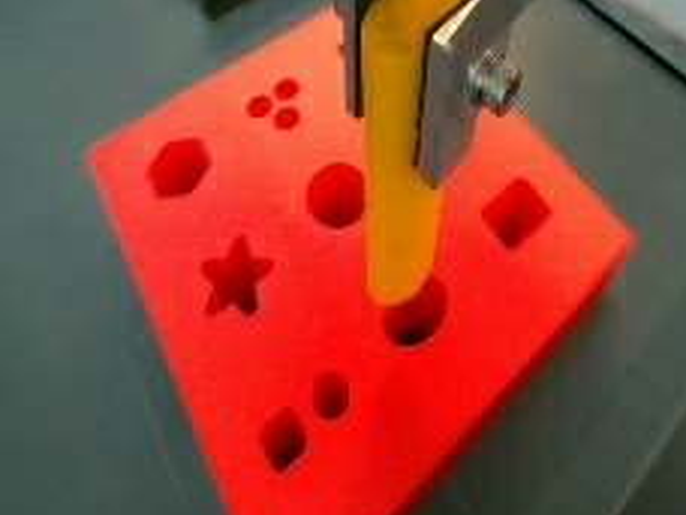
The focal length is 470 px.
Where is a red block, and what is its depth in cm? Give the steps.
Position in the image: (323, 417)
Edges: (151, 113), (472, 435)
Apparent span = √((472 - 151)² + (435 - 113)²) = 455 px
Actual span ≈ 23.5 cm
Depth = focal length × actual span / apparent span = 470 × 23.5 / 455 = 24.3 cm
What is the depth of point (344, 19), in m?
0.133
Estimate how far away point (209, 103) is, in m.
0.299
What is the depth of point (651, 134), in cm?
36.3
